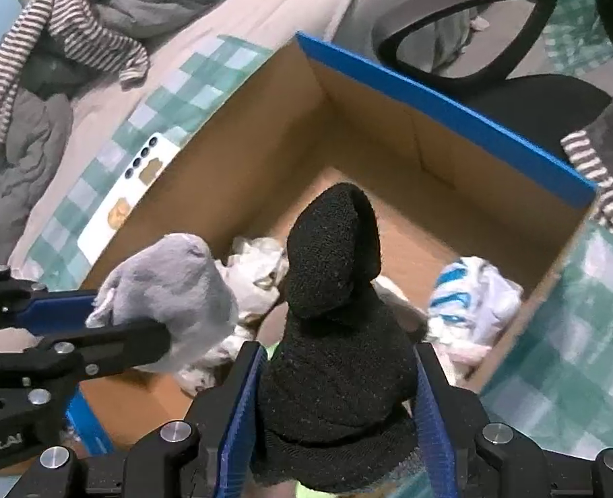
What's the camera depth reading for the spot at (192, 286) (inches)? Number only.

6.0

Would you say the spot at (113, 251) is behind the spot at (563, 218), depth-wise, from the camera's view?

Yep.

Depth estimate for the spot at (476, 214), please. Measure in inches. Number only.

11.2

